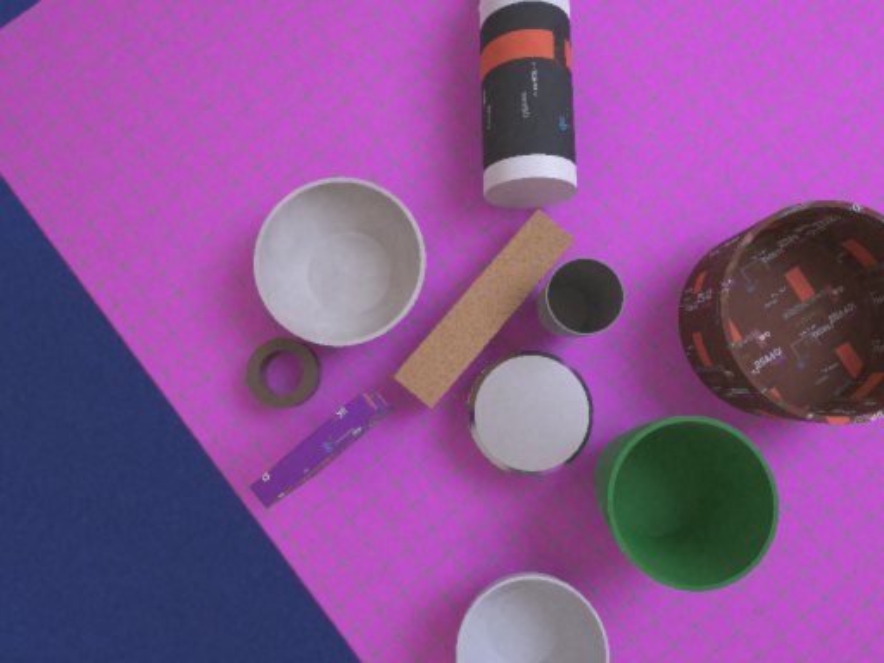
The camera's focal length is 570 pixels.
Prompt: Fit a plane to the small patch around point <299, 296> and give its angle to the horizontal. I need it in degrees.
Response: approx. 42°

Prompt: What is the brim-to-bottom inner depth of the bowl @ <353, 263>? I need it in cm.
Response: approx. 4.0 centimetres

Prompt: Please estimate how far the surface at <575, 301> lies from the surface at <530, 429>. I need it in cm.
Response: approx. 10.2 centimetres

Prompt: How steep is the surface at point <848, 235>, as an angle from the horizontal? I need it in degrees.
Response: approx. 89°

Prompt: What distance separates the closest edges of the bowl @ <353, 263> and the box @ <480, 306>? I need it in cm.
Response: approx. 2.0 centimetres

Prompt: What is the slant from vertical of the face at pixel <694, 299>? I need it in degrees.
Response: approx. 1°

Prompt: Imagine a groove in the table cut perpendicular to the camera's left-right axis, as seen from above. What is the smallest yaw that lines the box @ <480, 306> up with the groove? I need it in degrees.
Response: approx. 41°

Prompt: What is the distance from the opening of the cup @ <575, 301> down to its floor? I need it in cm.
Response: approx. 6.3 centimetres

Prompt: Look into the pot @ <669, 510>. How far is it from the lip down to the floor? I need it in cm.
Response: approx. 7.0 centimetres

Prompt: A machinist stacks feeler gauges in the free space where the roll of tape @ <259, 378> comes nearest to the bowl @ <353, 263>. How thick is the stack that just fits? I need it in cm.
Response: approx. 1.0 centimetres

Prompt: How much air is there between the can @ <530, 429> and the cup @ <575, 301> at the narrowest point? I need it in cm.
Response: approx. 1.4 centimetres

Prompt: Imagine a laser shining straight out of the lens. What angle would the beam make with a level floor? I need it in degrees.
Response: approx. 84°

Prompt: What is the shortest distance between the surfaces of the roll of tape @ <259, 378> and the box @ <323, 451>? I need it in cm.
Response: approx. 3.1 centimetres

